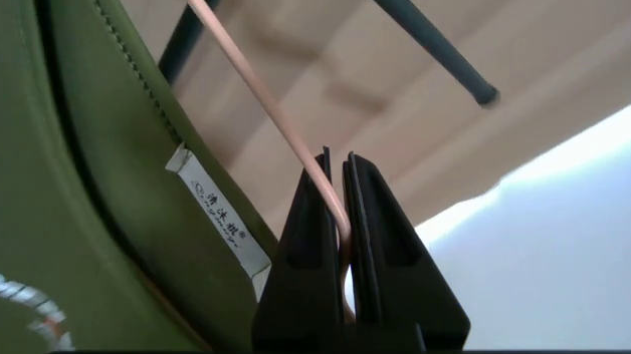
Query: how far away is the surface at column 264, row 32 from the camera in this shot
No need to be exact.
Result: Somewhere near 20 inches.
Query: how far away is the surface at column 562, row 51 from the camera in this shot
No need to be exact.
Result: Somewhere near 22 inches.
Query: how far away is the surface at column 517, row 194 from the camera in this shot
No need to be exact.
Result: Somewhere near 30 inches.
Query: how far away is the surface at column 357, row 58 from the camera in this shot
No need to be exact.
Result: Somewhere near 23 inches.
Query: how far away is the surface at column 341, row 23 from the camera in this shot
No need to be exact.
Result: Somewhere near 20 inches.
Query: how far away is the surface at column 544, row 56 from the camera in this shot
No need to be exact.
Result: Somewhere near 23 inches.
